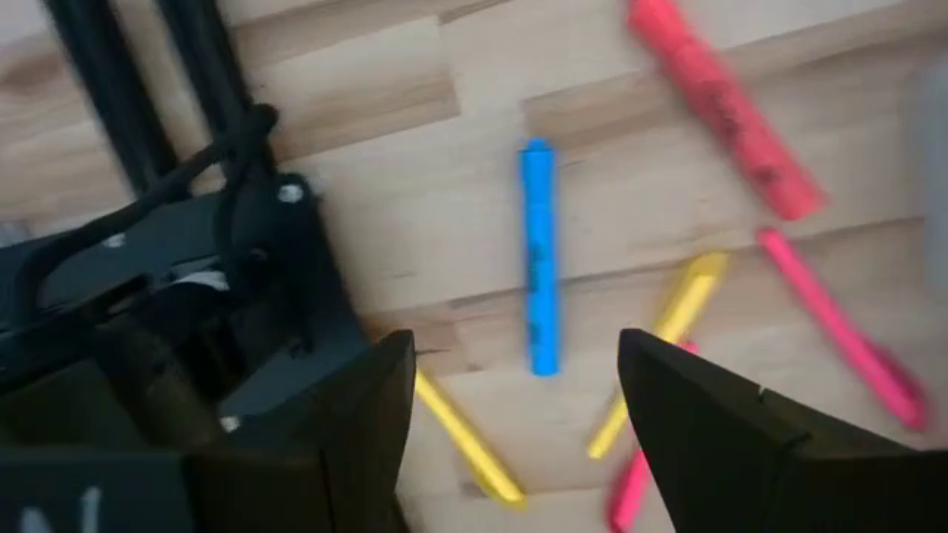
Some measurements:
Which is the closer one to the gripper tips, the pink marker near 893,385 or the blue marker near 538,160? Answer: the blue marker
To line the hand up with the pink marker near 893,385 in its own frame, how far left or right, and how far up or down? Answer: right 198 mm, then down 80 mm
